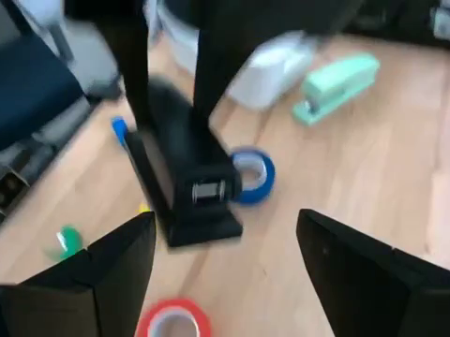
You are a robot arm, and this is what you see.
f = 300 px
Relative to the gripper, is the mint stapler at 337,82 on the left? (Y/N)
N
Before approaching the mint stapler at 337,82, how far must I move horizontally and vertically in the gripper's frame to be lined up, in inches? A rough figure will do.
6in to the right; 1in up
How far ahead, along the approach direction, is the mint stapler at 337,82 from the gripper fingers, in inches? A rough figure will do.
Approximately 10in
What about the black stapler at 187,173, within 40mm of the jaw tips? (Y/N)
Y
